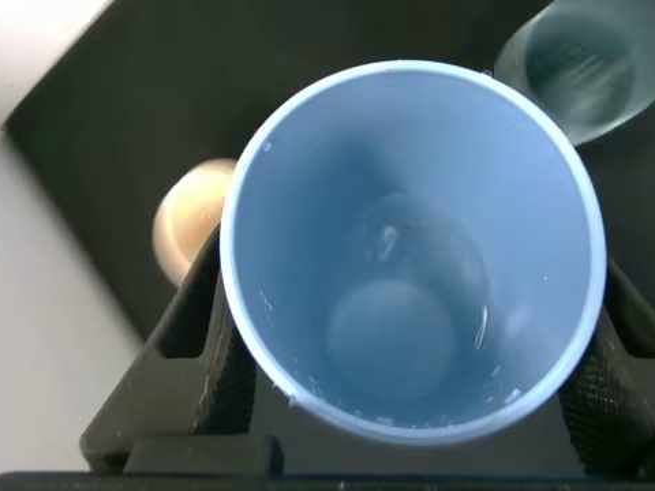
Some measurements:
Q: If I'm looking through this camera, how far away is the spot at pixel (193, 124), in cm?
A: Roughly 40.7 cm from the viewpoint.
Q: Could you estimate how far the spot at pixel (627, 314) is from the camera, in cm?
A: Its depth is about 8.3 cm.
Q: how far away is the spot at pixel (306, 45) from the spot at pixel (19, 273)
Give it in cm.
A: It comes to 33.6 cm.
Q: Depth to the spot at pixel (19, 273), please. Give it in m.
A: 0.426 m or so.
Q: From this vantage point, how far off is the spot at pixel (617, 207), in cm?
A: Roughly 30.5 cm.
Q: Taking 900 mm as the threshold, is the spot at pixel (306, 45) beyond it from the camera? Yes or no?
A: No.
